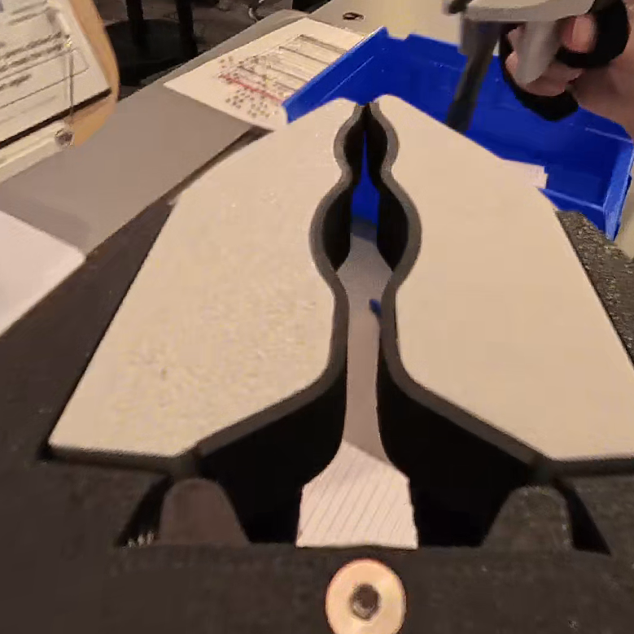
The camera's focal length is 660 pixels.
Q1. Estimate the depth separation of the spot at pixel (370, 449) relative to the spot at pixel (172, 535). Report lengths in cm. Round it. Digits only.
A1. 39

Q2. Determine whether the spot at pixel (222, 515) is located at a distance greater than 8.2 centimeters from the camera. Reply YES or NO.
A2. NO

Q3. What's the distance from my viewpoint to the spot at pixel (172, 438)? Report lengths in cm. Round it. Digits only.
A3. 7

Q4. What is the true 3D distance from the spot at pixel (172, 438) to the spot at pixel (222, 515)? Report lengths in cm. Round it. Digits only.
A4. 1

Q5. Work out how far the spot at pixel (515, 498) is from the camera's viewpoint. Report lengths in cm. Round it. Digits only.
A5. 6

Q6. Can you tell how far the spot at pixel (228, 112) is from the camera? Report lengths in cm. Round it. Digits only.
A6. 72

